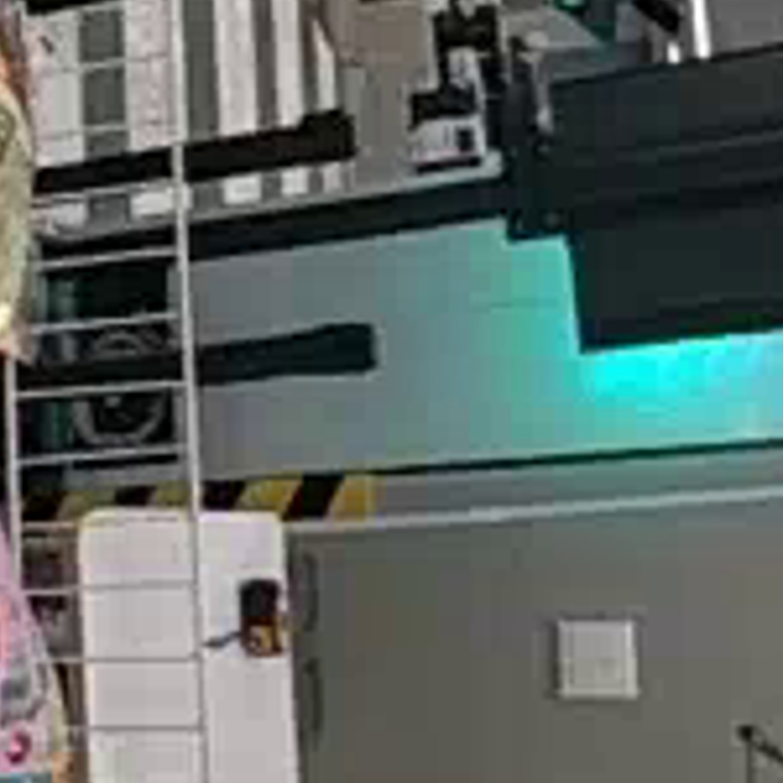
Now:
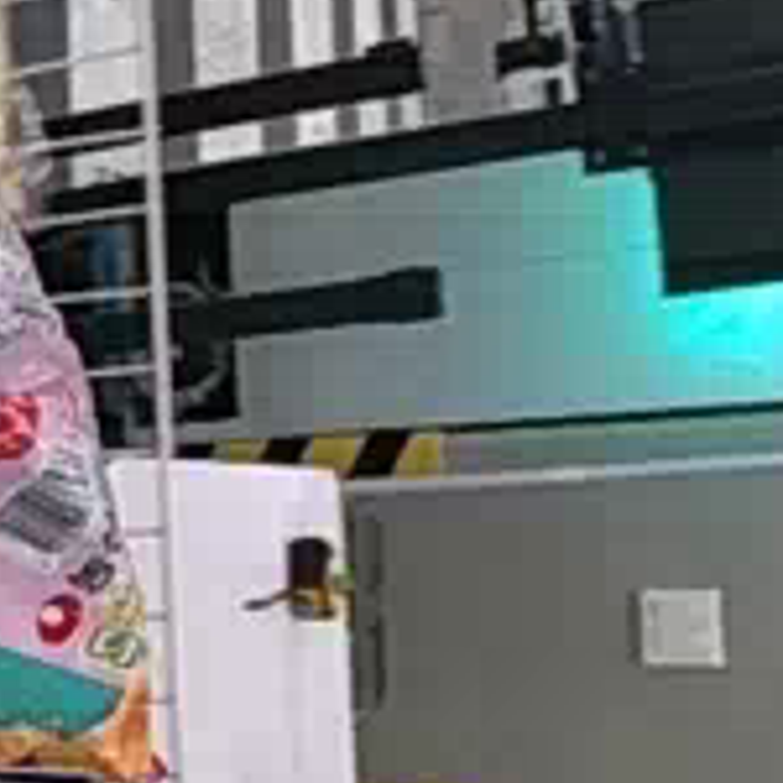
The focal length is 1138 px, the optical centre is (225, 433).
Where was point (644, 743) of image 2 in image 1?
[564, 771]
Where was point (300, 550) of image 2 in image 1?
[251, 592]
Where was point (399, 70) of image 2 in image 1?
[328, 139]
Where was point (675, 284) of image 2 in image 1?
[591, 342]
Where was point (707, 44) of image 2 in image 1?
[619, 125]
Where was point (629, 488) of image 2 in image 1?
[546, 528]
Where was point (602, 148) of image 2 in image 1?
[522, 218]
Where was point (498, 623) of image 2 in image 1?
[425, 659]
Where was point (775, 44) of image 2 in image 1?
[676, 128]
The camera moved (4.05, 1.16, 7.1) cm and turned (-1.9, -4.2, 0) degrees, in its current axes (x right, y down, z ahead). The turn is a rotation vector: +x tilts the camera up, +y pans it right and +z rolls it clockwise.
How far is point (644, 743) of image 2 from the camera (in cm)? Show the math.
Match in image 1: (564, 771)
Lens distortion: small
With the camera's turn undone = (564, 771) rotated by (1.9, 4.2, 0) degrees = (653, 738)
Shift in x = 653 − 644 = 9 px, too small to triangulate
Depth by eye ≈ 182.7 cm
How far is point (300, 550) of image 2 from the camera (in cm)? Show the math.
Match in image 1: (251, 592)
Lens distortion: small
With the camera's turn undone = (251, 592) rotated by (1.9, 4.2, 0) degrees = (334, 554)
Shift in x = 334 − 300 = 34 px
Pixels from centre = 334 − 225 = 109 px
Depth = (focal length × move right − pixels from centre × move ahead) / shift = (1138 × 4.05 − 109 × 7.1) / 34 = (4608.9 − 773.9) / 34 = 3835 / 34 = 112.8 cm
